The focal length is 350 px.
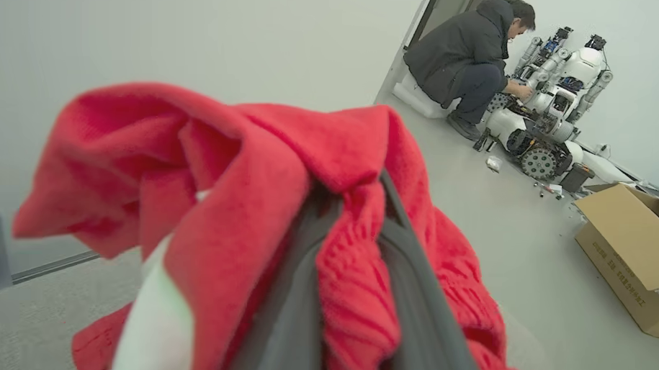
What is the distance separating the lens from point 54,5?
42.1 cm

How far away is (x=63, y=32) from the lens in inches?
17.55

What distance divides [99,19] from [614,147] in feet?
12.327

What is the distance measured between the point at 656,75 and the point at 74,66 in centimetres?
380.6

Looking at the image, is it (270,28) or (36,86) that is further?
(270,28)

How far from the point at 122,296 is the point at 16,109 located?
0.308 m

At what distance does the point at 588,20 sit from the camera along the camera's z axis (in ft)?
9.115

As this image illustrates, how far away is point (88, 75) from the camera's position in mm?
500

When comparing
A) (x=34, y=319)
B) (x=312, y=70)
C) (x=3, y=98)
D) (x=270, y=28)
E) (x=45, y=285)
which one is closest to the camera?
(x=34, y=319)

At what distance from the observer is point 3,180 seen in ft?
1.668

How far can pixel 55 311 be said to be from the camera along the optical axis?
35.1cm

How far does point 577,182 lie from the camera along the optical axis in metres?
2.322

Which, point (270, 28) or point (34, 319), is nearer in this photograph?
point (34, 319)

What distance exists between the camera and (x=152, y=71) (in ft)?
1.841

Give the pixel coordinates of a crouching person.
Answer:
[468, 62]

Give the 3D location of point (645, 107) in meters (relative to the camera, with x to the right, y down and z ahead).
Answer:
(2.664, -0.646, 2.754)

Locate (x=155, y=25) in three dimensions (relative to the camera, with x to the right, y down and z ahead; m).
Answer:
(-0.265, -0.243, 0.520)

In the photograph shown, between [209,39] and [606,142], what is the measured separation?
3.547m
